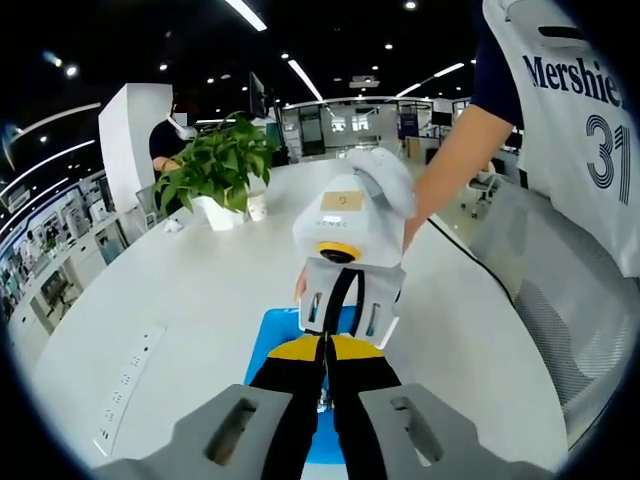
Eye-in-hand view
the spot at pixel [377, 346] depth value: 0.146 meters
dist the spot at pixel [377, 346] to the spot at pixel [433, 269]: 0.245 meters
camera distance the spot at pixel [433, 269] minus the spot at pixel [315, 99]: -4.333 meters
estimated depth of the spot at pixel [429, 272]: 0.332 meters
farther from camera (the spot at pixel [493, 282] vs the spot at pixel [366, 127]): the spot at pixel [366, 127]
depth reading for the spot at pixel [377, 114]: 4.824 meters
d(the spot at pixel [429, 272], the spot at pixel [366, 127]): 5.687 meters
